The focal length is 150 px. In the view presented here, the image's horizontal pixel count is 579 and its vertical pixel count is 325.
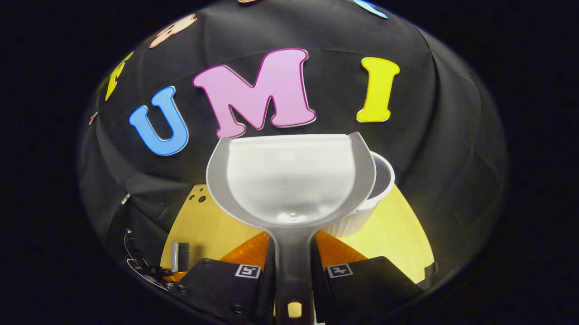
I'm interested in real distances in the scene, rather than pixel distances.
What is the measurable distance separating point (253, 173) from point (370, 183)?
138 mm

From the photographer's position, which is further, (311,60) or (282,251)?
(311,60)

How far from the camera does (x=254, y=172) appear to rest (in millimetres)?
179

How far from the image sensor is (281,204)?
0.16 metres

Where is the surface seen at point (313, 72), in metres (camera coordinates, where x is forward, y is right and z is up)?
(0.269, 0.053, 0.236)

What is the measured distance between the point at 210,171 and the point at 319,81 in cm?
31.6

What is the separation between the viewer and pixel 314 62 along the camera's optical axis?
24.9 centimetres

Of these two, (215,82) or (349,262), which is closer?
(349,262)

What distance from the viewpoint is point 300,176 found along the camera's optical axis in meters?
0.17

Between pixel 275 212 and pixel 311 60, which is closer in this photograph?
pixel 275 212

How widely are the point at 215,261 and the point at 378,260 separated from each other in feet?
0.34

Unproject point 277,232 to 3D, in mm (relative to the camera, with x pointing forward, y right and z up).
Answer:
(117, -11, -71)

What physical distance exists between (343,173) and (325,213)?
59 mm

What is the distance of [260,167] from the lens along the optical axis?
181 millimetres

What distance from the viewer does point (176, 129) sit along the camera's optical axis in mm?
338

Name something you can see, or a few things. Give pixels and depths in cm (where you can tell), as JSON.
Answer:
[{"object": "dustpan", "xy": [289, 178], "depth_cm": 17.3}, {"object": "white garbage bin", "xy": [378, 198]}]

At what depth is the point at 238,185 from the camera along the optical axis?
6.84 inches

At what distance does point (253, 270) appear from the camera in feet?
0.20
